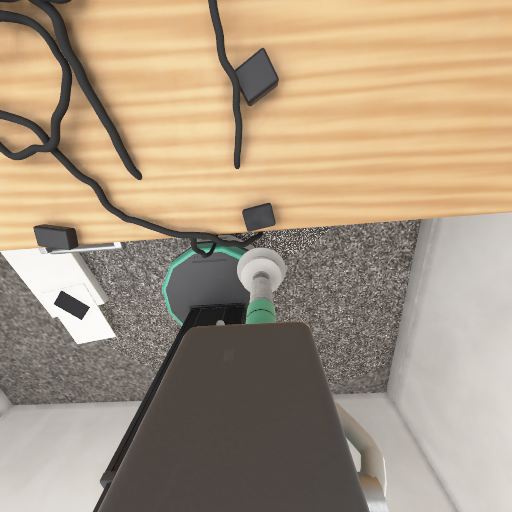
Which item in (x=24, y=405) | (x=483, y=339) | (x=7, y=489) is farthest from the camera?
(x=24, y=405)

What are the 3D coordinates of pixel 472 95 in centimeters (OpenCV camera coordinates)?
(36.4, -27.0, 34.8)

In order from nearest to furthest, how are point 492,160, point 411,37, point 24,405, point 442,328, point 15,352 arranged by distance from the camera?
1. point 411,37
2. point 492,160
3. point 442,328
4. point 15,352
5. point 24,405

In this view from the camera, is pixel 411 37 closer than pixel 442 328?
Yes

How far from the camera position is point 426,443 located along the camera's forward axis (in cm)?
124.2

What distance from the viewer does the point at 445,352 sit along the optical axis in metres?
1.059

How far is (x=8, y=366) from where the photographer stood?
63.67 inches

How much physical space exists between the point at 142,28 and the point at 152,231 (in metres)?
0.332

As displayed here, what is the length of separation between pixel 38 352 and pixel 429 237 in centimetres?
271.9

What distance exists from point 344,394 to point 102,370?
1.905 meters

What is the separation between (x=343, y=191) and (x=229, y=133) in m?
0.243

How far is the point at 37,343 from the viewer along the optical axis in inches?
60.01

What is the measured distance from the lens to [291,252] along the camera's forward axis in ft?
4.005

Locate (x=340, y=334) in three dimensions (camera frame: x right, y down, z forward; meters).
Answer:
(0.584, 0.542, 1.429)

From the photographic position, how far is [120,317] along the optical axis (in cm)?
142.1

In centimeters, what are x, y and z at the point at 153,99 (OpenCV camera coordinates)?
(-17.9, -27.3, 36.0)

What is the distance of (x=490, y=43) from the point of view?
0.324m

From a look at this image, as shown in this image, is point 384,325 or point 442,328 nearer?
point 442,328

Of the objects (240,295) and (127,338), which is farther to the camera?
(127,338)

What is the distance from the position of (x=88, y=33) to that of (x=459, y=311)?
150.3 cm

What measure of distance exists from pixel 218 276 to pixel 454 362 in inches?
48.29

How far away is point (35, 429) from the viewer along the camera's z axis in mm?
1585

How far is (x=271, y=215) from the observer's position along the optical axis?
15.92 inches
